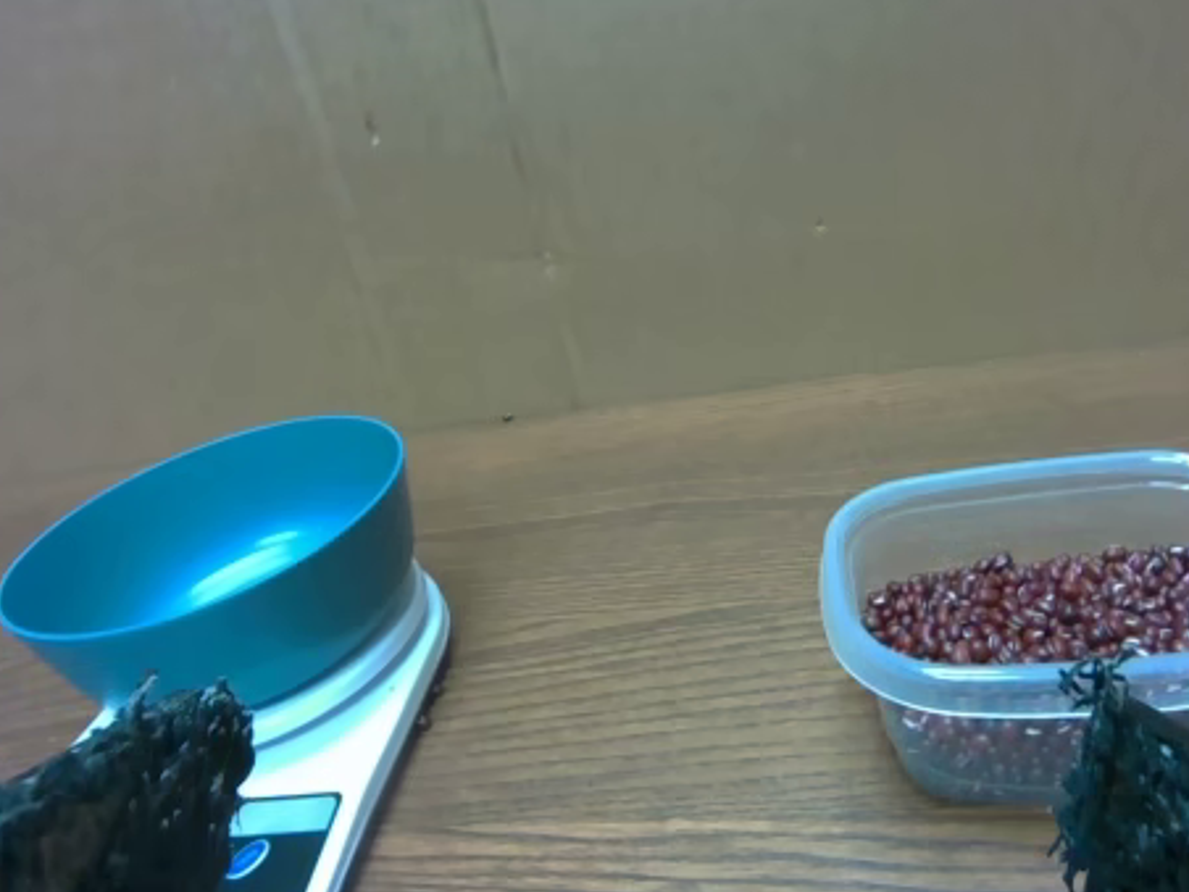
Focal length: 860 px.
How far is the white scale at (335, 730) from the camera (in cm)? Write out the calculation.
Actual size: about 5.7 cm
Edges: (266, 706), (395, 764)
Size in pixels = sqrt((395 - 266)^2 + (764 - 706)^2) = 141 px
Distance from the camera = focal length * actual size / size in pixels = 860 * 5.7 / 141 = 34.8 cm
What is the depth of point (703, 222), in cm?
58.0
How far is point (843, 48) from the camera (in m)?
0.524
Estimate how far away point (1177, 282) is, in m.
0.561
